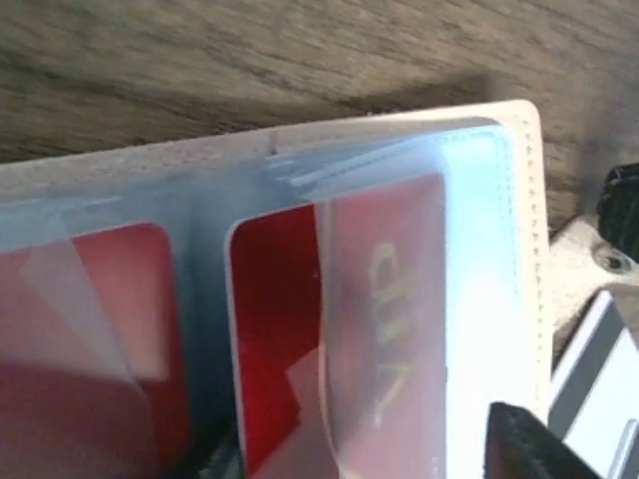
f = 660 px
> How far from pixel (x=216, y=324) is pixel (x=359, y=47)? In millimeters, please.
55 millimeters
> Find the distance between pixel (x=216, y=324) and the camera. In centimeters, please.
8.4 centimeters
